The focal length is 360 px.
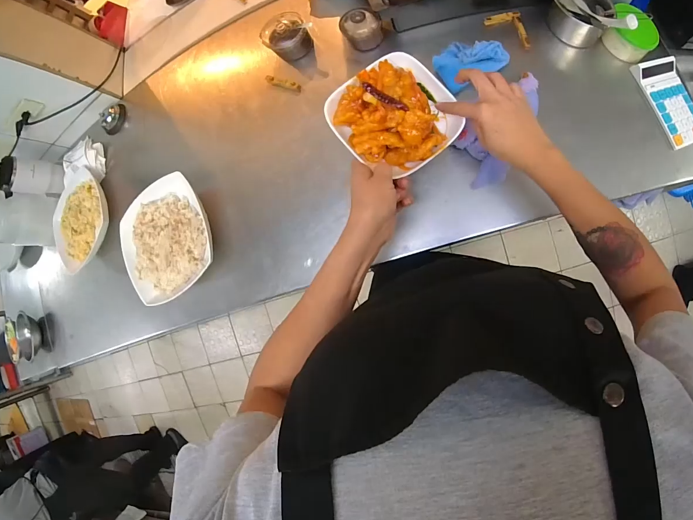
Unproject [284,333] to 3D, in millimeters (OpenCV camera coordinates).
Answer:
(-66, 77, 374)

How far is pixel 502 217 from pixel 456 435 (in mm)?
435

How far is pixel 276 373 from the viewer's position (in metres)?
0.347

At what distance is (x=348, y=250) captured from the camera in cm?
37.6

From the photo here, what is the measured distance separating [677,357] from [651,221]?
4.729ft

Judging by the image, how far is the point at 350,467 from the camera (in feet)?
0.545

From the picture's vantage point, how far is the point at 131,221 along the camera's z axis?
63.6 cm

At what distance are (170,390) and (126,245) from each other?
157.1 cm

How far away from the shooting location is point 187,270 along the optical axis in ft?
2.010

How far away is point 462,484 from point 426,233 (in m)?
0.444

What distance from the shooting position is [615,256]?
0.308 meters

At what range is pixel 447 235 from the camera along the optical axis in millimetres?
548

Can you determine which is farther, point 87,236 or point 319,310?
point 87,236

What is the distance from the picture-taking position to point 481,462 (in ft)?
0.505

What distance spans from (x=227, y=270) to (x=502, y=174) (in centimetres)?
50.4

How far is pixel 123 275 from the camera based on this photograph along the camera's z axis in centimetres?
76.6

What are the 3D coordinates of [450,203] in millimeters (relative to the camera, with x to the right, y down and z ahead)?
(162, -91, 545)

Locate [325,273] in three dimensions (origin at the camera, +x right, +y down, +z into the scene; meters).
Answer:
(-0.023, 0.014, 0.383)

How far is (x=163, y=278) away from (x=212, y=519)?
533mm
